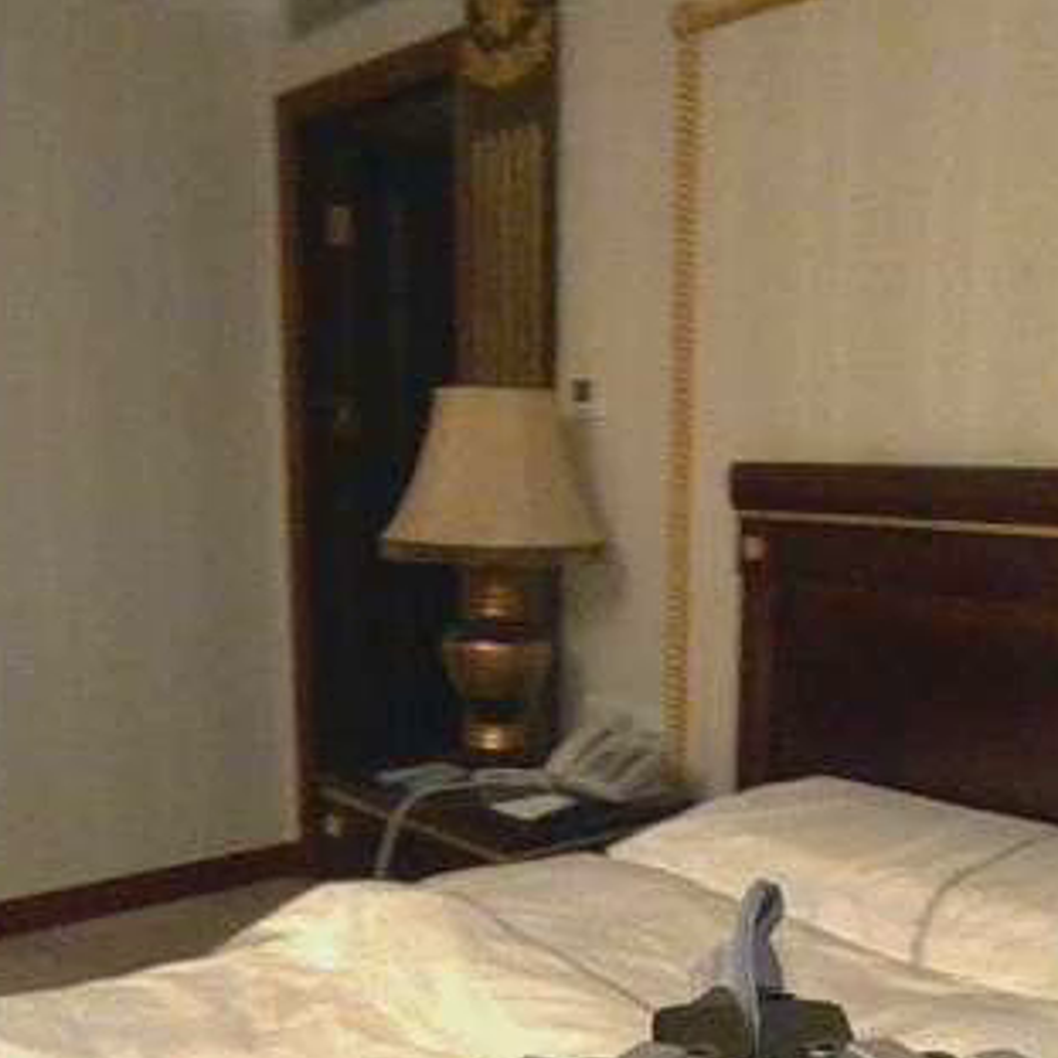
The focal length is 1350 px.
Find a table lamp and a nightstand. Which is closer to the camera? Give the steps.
Table lamp: at (491, 491), depth: about 249.6 cm
Nightstand: at (494, 828), depth: about 226.8 cm
Depths: 226.8 < 249.6
Answer: nightstand
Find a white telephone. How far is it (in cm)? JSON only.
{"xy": [610, 760], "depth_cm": 247.2}
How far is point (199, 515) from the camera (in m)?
3.586
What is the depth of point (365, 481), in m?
3.703
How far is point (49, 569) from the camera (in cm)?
333.3
